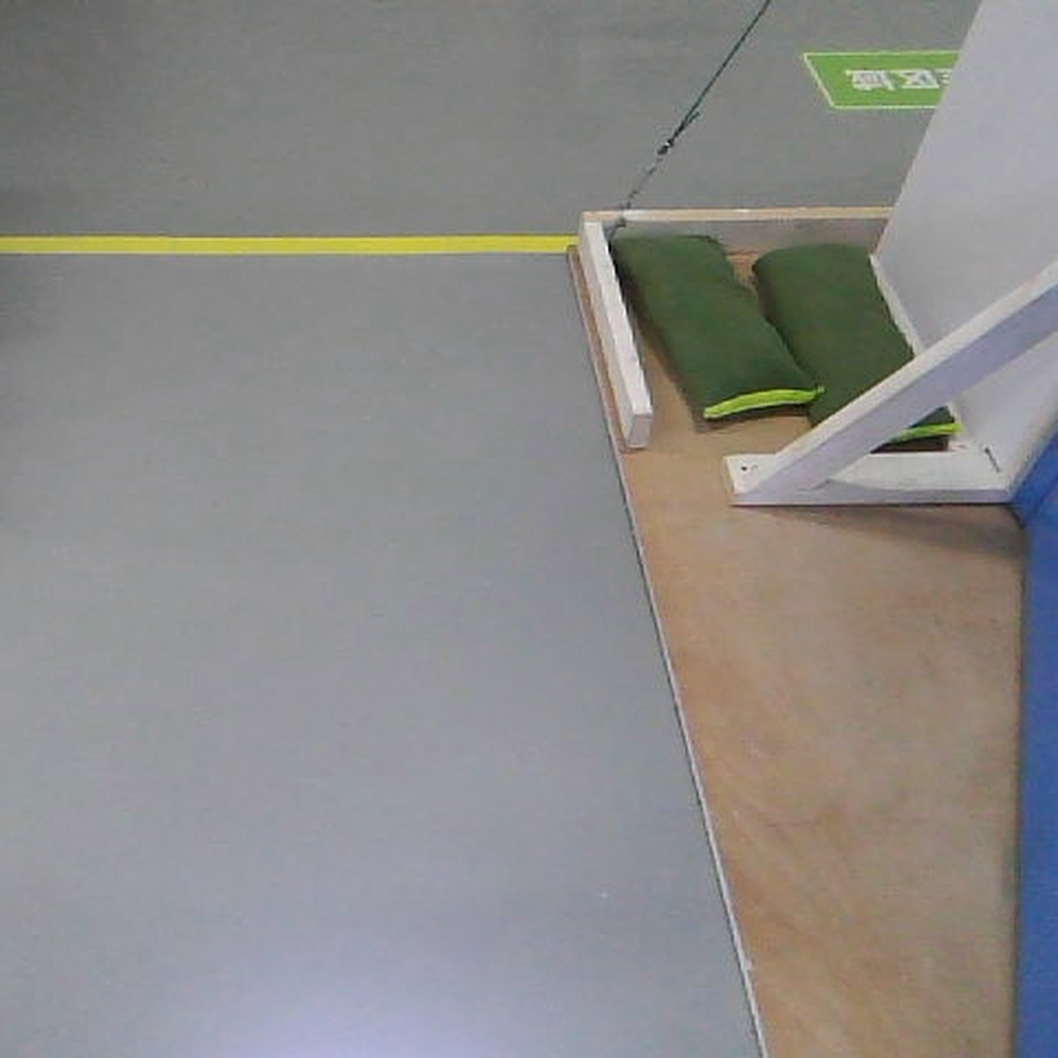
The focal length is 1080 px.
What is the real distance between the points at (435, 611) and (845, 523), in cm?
65.3
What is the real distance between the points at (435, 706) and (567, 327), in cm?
81.6
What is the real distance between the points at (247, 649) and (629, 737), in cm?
53.8
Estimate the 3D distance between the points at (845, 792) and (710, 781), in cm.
16.3
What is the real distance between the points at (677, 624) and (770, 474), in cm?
30.2
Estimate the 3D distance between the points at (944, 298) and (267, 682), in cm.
126.1
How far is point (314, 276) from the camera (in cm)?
206.0
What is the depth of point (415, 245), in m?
2.15
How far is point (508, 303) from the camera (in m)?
1.98
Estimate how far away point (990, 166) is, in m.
1.62
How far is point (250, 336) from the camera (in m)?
1.96
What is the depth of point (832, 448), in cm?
160.0
